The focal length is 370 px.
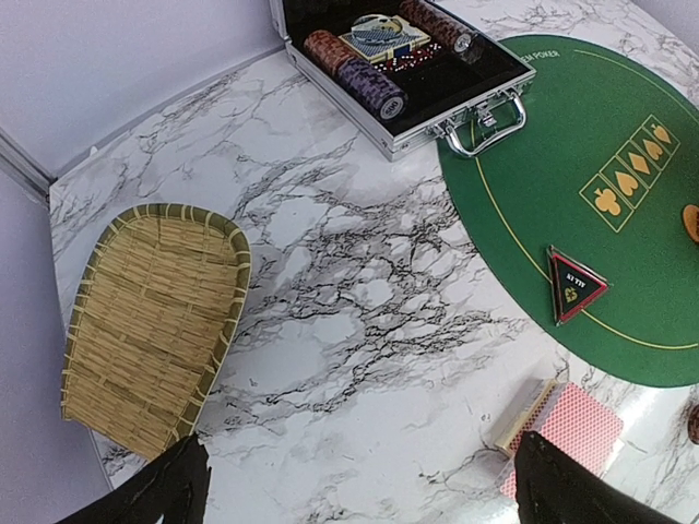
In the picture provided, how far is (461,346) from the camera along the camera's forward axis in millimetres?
272

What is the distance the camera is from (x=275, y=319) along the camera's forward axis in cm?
28.7

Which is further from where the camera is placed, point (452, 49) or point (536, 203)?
point (452, 49)

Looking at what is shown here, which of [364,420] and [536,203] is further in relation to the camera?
[536,203]

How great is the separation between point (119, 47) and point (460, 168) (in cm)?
40.3

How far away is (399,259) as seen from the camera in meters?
0.300

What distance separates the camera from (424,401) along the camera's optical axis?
25.9 cm

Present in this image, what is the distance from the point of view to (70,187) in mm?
358

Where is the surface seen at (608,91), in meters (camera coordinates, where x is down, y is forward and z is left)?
(-0.235, 0.368, -0.333)

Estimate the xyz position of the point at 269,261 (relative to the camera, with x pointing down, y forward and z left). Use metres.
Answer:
(-0.007, 0.306, 0.074)

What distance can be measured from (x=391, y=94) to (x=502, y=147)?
0.122 meters

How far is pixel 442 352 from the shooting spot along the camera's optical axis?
27.1cm

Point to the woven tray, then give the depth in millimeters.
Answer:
(154, 317), 285 millimeters

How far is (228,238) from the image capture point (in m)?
0.280

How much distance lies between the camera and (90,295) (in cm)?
27.2

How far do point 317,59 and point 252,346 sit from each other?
0.306 m

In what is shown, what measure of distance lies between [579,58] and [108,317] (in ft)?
2.111

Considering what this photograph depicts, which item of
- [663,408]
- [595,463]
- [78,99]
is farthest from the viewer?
[78,99]
